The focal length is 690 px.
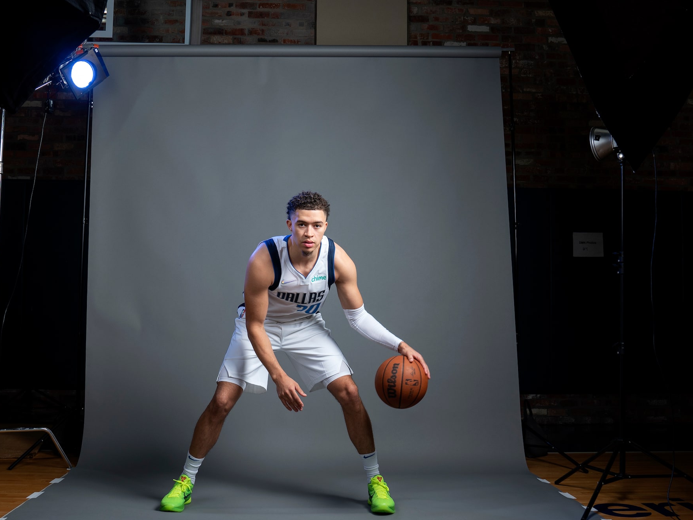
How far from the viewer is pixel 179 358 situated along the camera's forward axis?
4293 mm

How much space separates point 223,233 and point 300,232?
1335 millimetres

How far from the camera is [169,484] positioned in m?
3.77

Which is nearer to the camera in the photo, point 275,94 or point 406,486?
point 406,486

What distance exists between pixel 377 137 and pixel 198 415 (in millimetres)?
2166

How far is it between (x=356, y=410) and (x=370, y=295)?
1.16m

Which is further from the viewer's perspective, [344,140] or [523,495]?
[344,140]

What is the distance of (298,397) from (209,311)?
156 centimetres

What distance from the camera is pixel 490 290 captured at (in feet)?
14.7

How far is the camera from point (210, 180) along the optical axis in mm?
4531

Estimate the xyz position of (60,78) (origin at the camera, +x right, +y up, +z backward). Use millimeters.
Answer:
(-1878, 1192, -4456)

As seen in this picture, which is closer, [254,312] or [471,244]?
[254,312]

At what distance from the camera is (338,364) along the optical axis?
347 centimetres

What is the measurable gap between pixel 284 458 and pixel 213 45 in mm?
2800

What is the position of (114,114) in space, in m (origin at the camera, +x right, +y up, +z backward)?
(-1.55, 0.97, -4.55)

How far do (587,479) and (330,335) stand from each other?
5.71 ft

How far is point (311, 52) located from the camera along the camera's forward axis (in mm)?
4702

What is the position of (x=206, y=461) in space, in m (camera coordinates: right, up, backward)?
(-0.85, -1.23, -4.12)

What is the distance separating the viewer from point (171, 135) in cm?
457

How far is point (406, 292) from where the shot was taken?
4466 mm

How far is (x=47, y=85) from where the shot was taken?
5.39 meters

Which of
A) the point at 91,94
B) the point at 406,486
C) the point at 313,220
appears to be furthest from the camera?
the point at 91,94

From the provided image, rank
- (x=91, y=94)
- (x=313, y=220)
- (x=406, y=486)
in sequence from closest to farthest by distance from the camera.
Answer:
(x=313, y=220)
(x=406, y=486)
(x=91, y=94)
